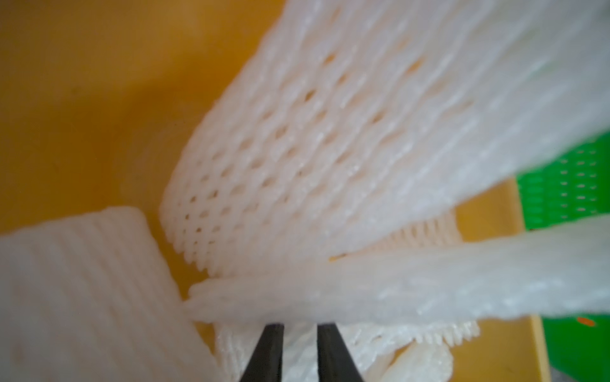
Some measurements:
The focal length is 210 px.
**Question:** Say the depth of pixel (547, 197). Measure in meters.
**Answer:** Estimated at 0.301 meters.

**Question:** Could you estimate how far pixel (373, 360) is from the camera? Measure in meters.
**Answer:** It's roughly 0.111 meters from the lens.

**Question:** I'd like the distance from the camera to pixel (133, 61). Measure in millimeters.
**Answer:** That's 63 millimeters.

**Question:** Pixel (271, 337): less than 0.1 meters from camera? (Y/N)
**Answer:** Y

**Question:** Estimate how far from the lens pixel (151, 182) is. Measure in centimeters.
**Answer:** Maybe 9.5 centimeters.

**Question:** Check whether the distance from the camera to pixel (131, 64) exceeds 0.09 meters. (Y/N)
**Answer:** N

